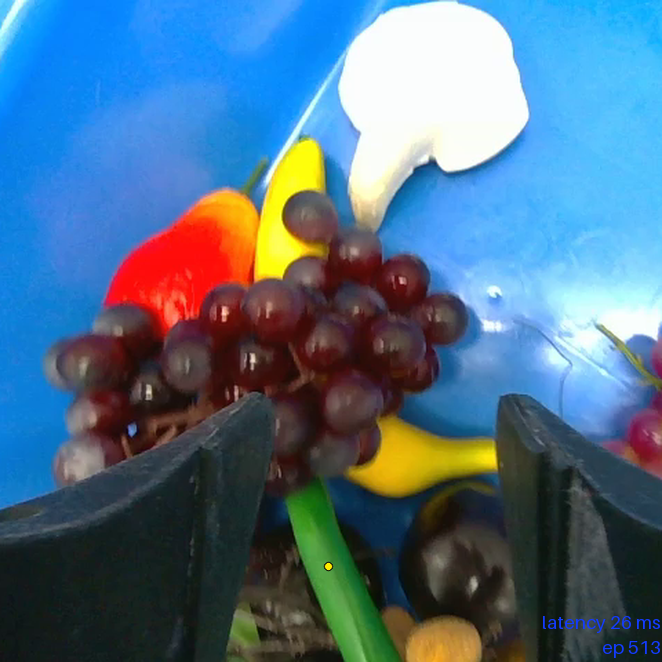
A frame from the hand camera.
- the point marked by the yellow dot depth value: 20 centimeters
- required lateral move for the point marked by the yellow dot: left
